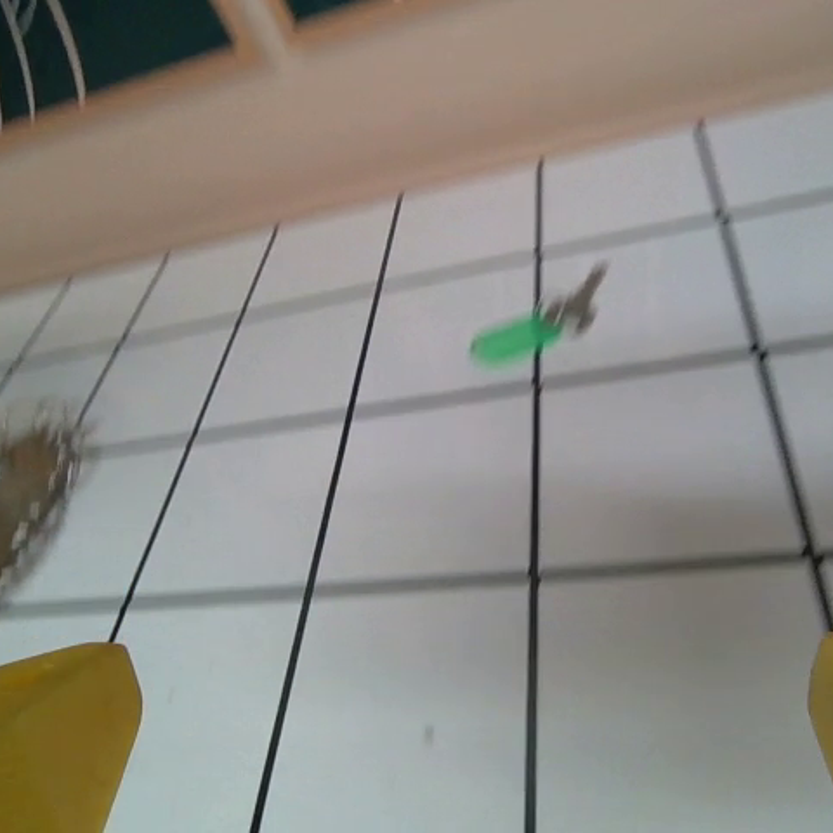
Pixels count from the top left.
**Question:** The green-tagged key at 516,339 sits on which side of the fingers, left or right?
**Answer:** Right, I think.

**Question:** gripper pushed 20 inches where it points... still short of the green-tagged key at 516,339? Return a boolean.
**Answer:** false

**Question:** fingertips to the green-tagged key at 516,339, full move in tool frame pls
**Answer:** Go 1.1 inches right, 1.8 inches down and 10.5 inches forward.

